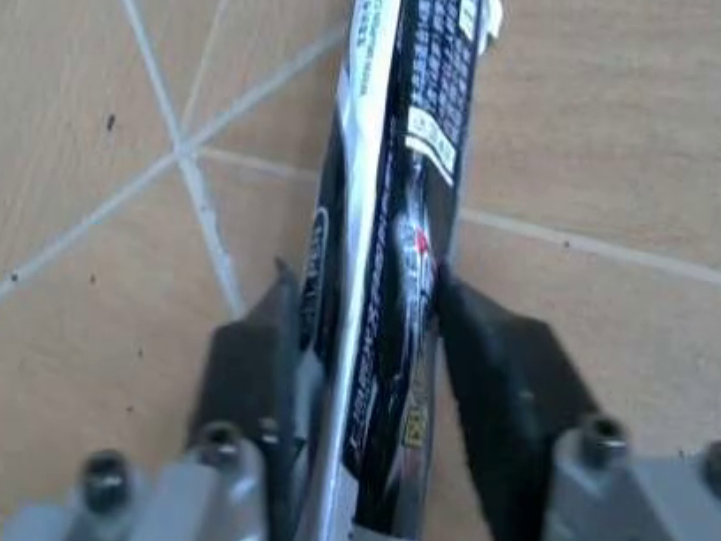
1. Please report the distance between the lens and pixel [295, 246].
Around 162 millimeters
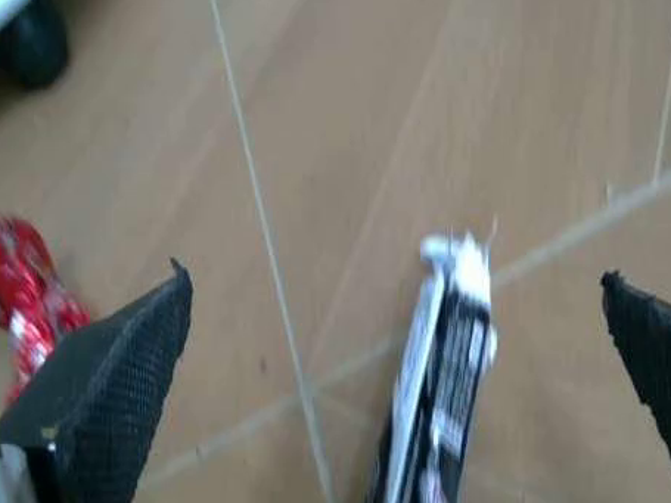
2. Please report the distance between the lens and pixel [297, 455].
Around 235 millimeters
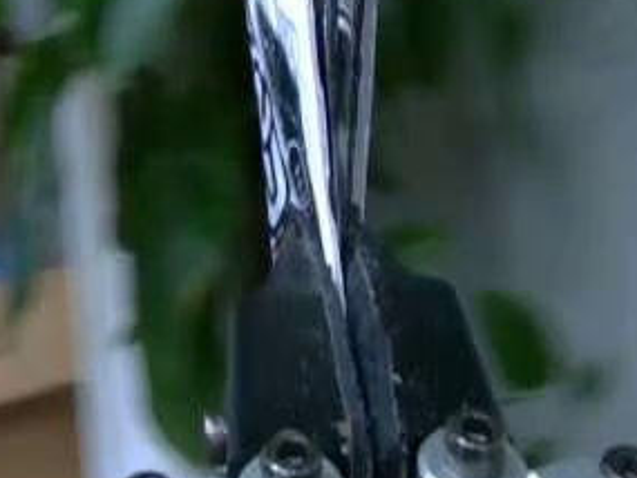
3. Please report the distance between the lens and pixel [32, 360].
Around 1255 millimeters
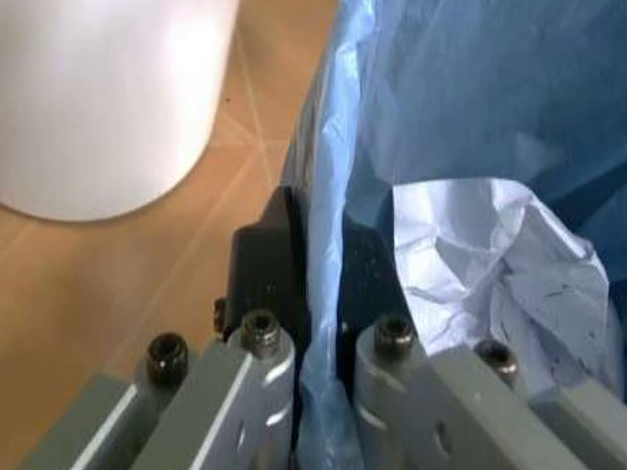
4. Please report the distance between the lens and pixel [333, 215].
Around 98 millimeters
